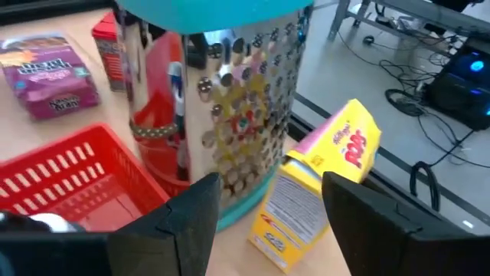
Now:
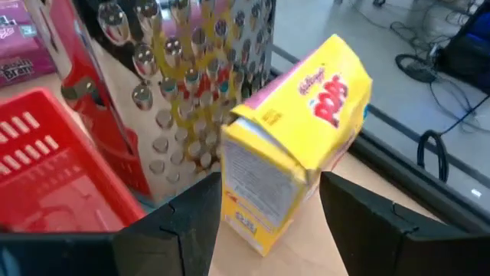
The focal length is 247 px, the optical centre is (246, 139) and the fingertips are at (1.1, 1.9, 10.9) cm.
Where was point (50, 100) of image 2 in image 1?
[109, 132]
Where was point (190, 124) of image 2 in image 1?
[233, 158]
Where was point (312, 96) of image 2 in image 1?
[343, 145]
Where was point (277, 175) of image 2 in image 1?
[316, 202]
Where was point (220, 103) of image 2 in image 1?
[257, 142]
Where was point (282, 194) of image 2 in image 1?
[318, 216]
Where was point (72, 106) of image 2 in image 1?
[139, 140]
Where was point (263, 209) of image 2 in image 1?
[296, 229]
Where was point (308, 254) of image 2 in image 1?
[323, 271]
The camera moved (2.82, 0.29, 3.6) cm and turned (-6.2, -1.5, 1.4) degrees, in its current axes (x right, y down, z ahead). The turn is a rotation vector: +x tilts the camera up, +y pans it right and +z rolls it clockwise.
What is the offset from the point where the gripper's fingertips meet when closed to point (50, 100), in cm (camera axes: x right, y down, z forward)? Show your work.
Same point in image 1: (109, 132)
Lens distortion: small
Corrected for the turn = (109, 132) rotated by (6.2, 1.5, -1.4) degrees = (116, 109)
Parallax in x = 116 - 50 = 66 px
Pixels from centre = 116 - 246 = -130 px
Depth = (focal length * move right - pixels from centre * move ahead) / parallax = (247 * 2.82 - (-130) * 3.6) / 66 = (696.54 - (-468)) / 66 = 1164.54 / 66 = 17.6 cm
Right of the camera = (x - centre x) * depth / focal length = (50 - 246) * 17.6 / 247 = -14.0 cm
Down from the camera = (y - centre y) * depth / focal length = (100 - 139) * 17.6 / 247 = -2.8 cm
Offset = (right, down, depth) - fingertips = (-14.0, -2.8, 17.6) - (1.1, 1.9, 10.9) = (-15.1, -4.7, 6.7) cm
Between the fingers? no
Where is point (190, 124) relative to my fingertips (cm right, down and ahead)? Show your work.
Same point in image 1: (233, 158)
Lens distortion: small
Corrected for the turn = (233, 158) rotated by (6.2, 1.5, -1.4) degrees = (240, 131)
Parallax in x = 240 - 190 = 50 px
Pixels from centre = 240 - 246 = -6 px
Depth = (focal length * move right - pixels from centre * move ahead) / parallax = (247 * 2.82 - (-6) * 3.6) / 50 = (696.54 - (-21.6)) / 50 = 718.14 / 50 = 14.4 cm
Right of the camera = (x - centre x) * depth / focal length = (190 - 246) * 14.4 / 247 = -3.3 cm
Down from the camera = (y - centre y) * depth / focal length = (124 - 139) * 14.4 / 247 = -0.9 cm
Offset = (right, down, depth) - fingertips = (-3.3, -0.9, 14.4) - (1.1, 1.9, 10.9) = (-4.4, -2.8, 3.5) cm
Between the fingers? no
